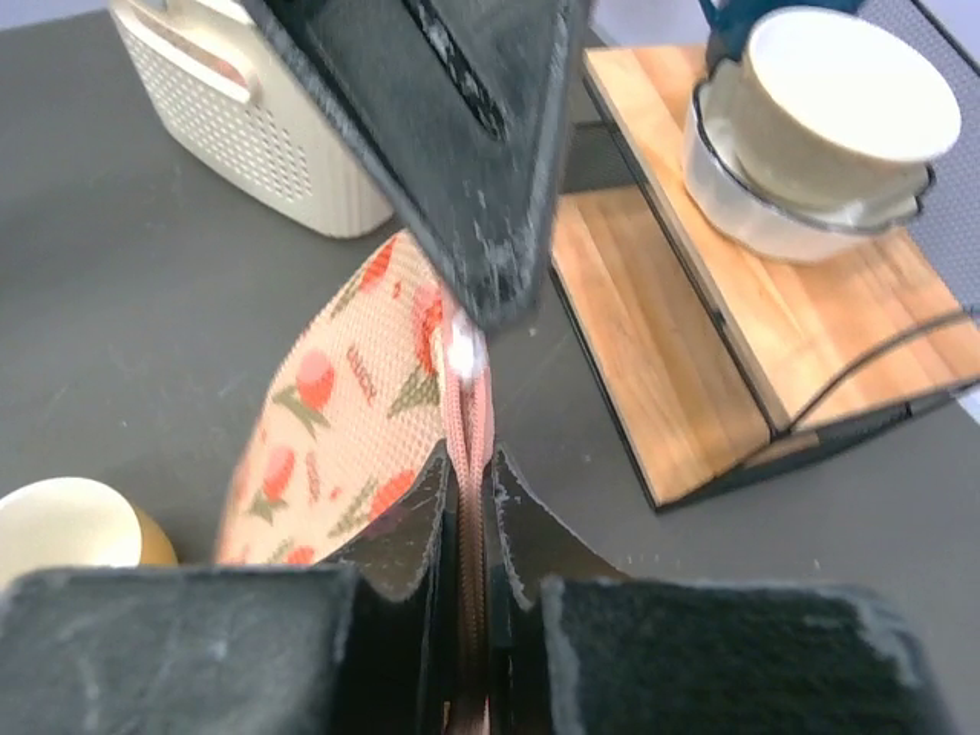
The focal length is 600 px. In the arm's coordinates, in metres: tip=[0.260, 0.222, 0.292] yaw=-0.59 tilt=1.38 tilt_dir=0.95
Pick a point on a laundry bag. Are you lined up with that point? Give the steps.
Laundry bag: pixel (383, 378)
Spot straight below the gripper: (474, 454)
Error right in the image ≈ -0.024 m
Error up in the image ≈ 0.030 m
Image right, in the arm's axes = (cos(yaw), sin(yaw)) = (cos(-0.59), sin(-0.59)) = (0.831, -0.556)
Image up, in the arm's axes = (-sin(yaw), cos(yaw)) = (0.556, 0.831)
Move = error right × image right + error up × image up = -0.024 × (0.831, -0.556) + 0.030 × (0.556, 0.831) = (-0.003, 0.038) m
Goal = tip + move = (0.260, 0.222) + (-0.003, 0.038) = (0.257, 0.260) m
Distance to move = √((-0.003)² + 0.038²) = 0.038 m
Lined up (within 0.02 m)? 0.038 ≥ 0.02, so no
